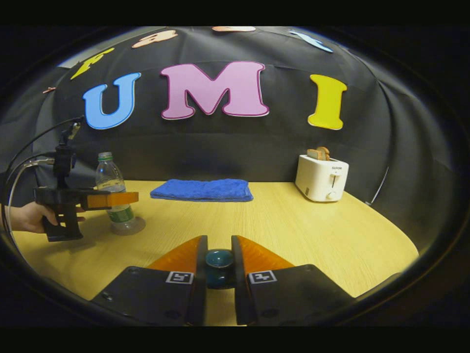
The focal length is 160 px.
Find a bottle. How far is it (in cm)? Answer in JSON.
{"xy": [127, 224], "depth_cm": 31.9}
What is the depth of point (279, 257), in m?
0.09
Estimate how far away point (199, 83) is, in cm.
48.2
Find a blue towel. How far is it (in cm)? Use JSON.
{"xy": [224, 190], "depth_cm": 55.9}
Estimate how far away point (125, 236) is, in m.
0.32
